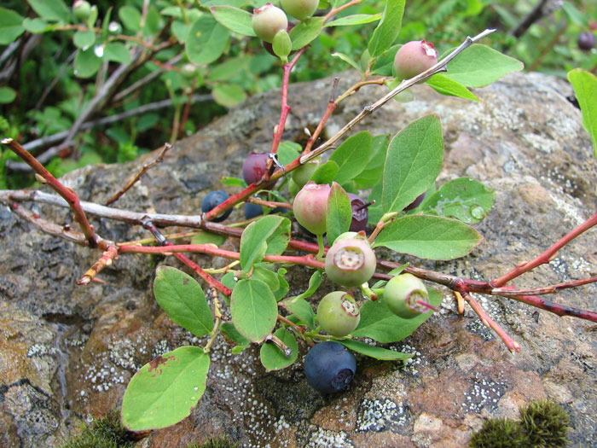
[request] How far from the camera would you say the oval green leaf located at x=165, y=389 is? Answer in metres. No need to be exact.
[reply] Estimated at 0.13 m.
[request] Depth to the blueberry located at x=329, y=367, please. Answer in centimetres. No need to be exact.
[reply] Depth: 13 cm.
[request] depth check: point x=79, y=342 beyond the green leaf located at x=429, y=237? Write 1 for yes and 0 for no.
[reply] 1
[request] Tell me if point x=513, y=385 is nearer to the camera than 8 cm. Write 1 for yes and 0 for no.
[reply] 0
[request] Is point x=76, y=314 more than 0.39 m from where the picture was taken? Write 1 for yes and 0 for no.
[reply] 0
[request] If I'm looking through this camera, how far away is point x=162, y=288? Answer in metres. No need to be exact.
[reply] Estimated at 0.13 m.
